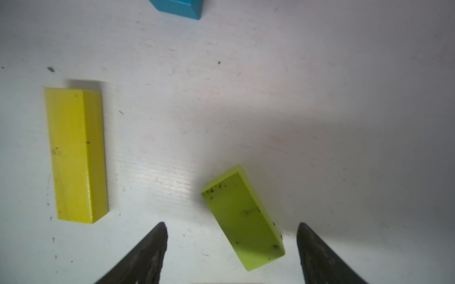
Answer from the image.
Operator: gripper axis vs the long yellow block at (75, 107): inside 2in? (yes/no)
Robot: No
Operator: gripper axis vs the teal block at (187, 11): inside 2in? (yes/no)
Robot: No
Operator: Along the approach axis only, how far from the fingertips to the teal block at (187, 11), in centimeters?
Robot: Something like 5.2cm.
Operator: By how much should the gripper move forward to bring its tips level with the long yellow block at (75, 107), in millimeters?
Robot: 40mm or so.
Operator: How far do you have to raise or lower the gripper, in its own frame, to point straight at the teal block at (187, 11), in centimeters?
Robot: Move 11.0cm up.
